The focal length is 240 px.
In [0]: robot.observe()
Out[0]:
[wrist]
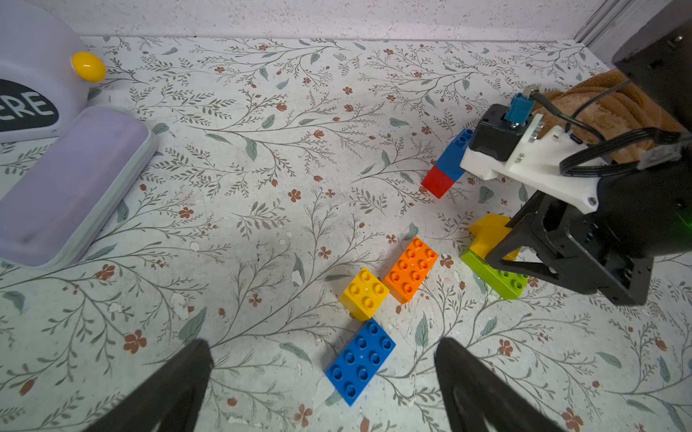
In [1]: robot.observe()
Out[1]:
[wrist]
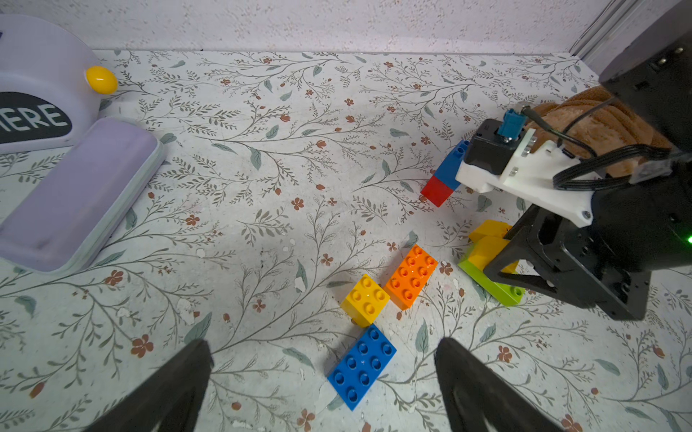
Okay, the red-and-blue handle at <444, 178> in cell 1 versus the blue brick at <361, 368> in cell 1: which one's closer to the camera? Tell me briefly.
It looks like the blue brick is nearer.
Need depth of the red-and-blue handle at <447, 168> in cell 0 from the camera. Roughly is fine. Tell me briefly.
29 centimetres, roughly.
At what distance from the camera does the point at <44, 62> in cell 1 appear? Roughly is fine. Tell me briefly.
Maybe 26 centimetres.
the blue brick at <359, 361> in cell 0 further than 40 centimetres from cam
no
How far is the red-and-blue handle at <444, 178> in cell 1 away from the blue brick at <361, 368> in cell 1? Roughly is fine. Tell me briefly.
approx 22 centimetres
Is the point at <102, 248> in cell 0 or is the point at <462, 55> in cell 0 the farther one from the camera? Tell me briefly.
The point at <462, 55> in cell 0, I'd say.
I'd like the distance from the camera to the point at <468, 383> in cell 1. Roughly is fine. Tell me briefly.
8 centimetres.
